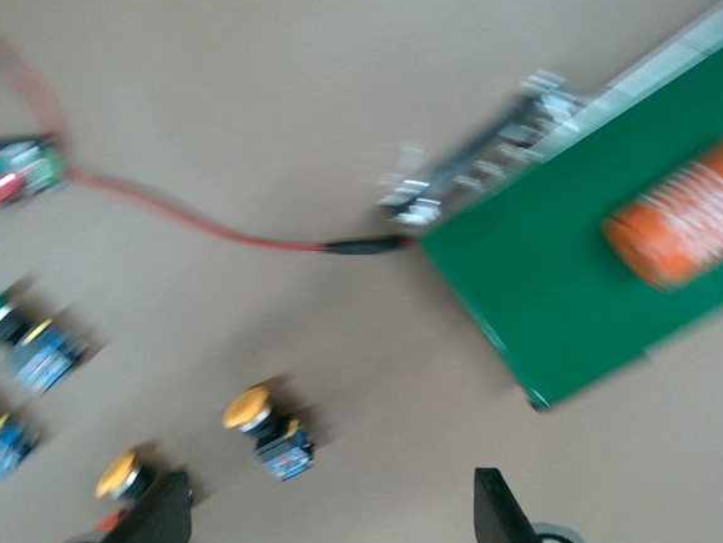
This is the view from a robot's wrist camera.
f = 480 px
Reading the image from left to right, which do you come to first, the orange cylinder at (698,217) or the yellow cap at (252,401)?
the yellow cap
If the image gets a direction arrow showing which way the gripper must move to reach the yellow cap at (252,401), does it point left or right?
left
Towing the orange cylinder at (698,217) and the yellow cap at (252,401) away from the lens together, is the yellow cap at (252,401) the trailing one?
no
With only the camera's flash as light, would the yellow cap at (252,401) receive less flash light than the orange cylinder at (698,217)?
yes
